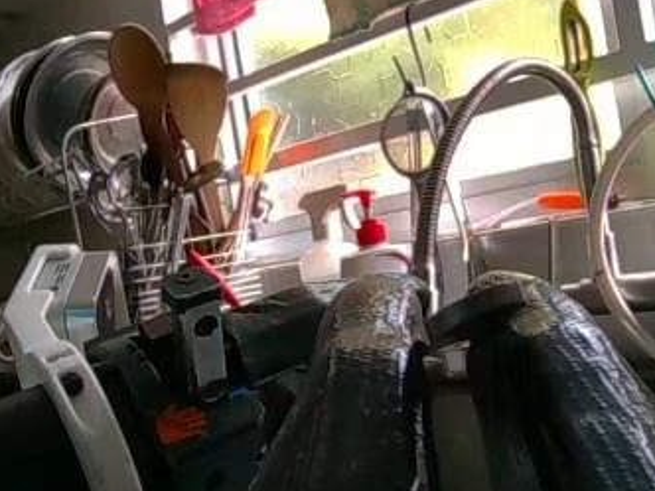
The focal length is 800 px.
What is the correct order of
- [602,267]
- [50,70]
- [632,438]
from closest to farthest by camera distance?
[632,438] < [602,267] < [50,70]

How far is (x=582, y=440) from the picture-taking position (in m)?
0.063

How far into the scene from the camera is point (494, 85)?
57.7 cm

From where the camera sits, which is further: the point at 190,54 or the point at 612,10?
the point at 190,54

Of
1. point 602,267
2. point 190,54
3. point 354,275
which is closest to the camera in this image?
point 602,267

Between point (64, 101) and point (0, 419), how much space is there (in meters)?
0.752

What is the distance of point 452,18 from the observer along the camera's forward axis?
0.775m

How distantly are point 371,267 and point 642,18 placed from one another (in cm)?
32.3

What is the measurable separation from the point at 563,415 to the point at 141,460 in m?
0.154

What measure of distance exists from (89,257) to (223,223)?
62.3 centimetres

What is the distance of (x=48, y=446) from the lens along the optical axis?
0.196 m

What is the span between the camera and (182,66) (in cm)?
77.5

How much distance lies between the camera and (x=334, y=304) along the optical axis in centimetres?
9.2

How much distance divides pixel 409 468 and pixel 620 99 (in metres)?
0.667

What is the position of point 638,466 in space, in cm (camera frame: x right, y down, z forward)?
(2.4, 1.7, 6.0)

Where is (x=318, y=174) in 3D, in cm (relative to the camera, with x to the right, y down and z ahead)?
(-1.0, -8.3, 90.9)

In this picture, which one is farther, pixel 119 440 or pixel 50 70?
pixel 50 70

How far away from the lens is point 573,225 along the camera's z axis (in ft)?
2.172

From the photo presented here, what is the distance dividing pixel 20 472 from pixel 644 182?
0.584 metres

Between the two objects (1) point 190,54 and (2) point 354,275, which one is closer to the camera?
(2) point 354,275

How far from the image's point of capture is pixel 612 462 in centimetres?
6.0

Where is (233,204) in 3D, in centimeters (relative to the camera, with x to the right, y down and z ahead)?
(-10.8, -4.9, 91.3)

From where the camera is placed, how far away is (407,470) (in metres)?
0.062
